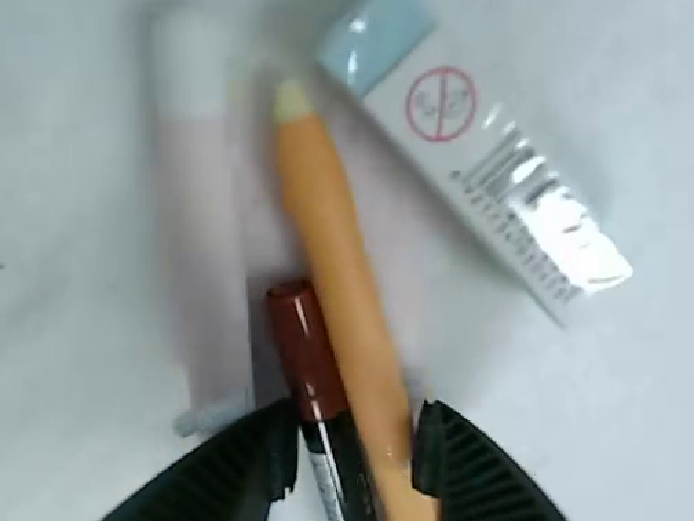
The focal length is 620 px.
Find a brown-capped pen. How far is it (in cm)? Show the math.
Pixel: (303, 349)
Edges: (315, 476), (364, 461)
Size in the image = sqrt((364 - 315)**2 + (476 - 461)**2) = 51 px
True size ~ 1.1 cm
Depth = focal length * true size / size in the image = 620 * 1.1 / 51 = 13.4 cm
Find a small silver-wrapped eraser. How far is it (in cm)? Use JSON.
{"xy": [479, 156], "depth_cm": 11.5}
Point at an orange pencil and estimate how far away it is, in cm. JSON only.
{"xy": [335, 254], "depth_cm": 12.3}
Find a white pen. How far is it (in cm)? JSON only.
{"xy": [205, 197], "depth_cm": 13.0}
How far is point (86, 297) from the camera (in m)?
0.139
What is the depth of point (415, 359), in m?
0.148
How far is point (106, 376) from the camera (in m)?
0.147
